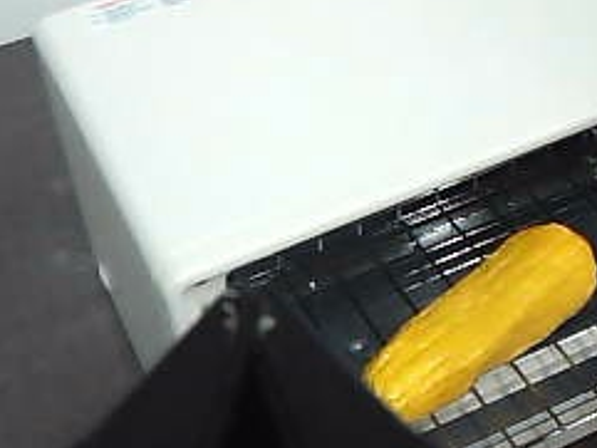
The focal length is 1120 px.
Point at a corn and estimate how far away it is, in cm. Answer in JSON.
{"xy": [484, 315], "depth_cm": 48.3}
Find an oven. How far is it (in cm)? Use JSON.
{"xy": [429, 33], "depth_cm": 50.1}
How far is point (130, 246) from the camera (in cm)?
46.2
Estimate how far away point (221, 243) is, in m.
0.417
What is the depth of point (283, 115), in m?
0.471
